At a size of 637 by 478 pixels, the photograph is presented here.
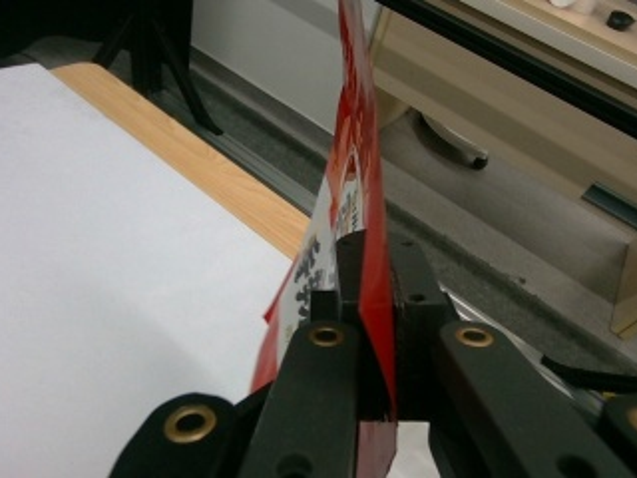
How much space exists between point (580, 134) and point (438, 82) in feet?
1.43

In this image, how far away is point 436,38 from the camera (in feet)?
4.16

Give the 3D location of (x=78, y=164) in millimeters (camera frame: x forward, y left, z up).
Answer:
(522, 284, 89)

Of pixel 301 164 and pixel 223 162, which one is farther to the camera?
pixel 301 164

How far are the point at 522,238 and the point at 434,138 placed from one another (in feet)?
2.02

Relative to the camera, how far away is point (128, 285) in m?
0.43

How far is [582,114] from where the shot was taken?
1131 millimetres

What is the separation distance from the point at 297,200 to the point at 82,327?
1.12m

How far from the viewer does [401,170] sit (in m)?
1.72

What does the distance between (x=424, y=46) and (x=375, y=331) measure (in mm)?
1400

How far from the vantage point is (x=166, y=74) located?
1.71 meters

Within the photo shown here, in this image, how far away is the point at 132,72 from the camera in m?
1.63

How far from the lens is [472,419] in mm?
58

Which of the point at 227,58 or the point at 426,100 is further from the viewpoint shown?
the point at 227,58

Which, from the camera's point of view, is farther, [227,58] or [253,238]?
[227,58]

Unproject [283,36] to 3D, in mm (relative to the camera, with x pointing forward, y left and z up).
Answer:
(1557, 124, 728)

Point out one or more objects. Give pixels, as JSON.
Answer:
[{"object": "packet", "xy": [359, 188]}]

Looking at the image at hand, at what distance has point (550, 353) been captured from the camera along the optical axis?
49.60 inches
